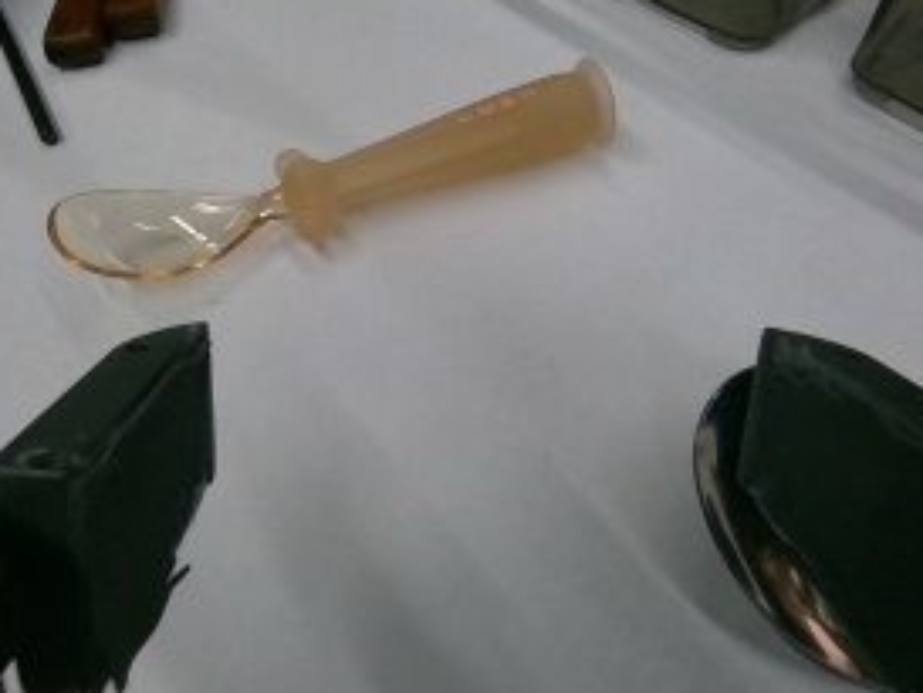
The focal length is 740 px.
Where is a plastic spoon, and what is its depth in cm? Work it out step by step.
Pixel: (130, 234)
Opposite edges: (61, 256), (613, 108)
Span in pixels = √((613 - 61)² + (256 - 108)²) = 571 px
Physical span ≈ 13.3 cm
Distance from the camera = focal length × physical span / span in pixels = 740 × 13.3 / 571 = 17.2 cm
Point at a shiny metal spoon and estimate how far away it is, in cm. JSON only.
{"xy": [772, 572], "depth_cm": 10.2}
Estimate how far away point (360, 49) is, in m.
0.214
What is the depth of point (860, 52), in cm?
18.1
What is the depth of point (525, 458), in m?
0.134
